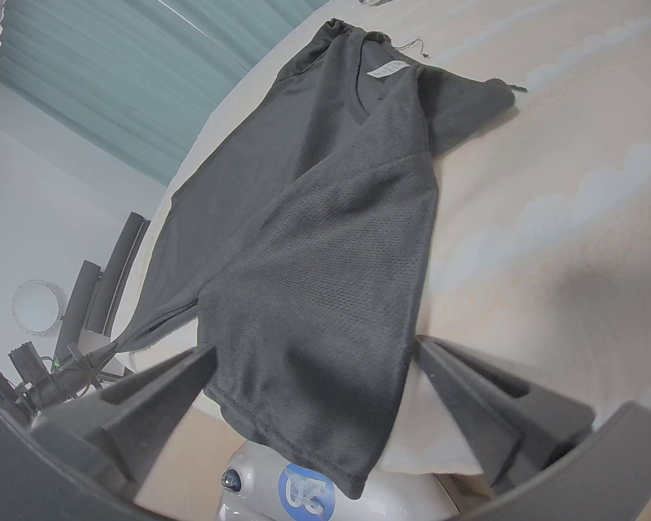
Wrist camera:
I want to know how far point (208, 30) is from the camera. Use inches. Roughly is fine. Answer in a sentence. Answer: The z-distance from the camera to point (208, 30) is 35 in.
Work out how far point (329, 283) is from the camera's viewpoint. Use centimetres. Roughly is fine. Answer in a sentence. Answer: Point (329, 283) appears at a camera distance of 12 cm.
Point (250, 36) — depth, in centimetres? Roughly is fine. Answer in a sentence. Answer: The camera is separated from point (250, 36) by 96 cm.
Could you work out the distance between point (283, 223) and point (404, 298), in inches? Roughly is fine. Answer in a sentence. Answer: Point (283, 223) and point (404, 298) are 3 in apart.
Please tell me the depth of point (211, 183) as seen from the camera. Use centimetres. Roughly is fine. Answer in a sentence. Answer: The z-distance from the camera to point (211, 183) is 34 cm.
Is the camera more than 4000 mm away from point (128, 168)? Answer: no
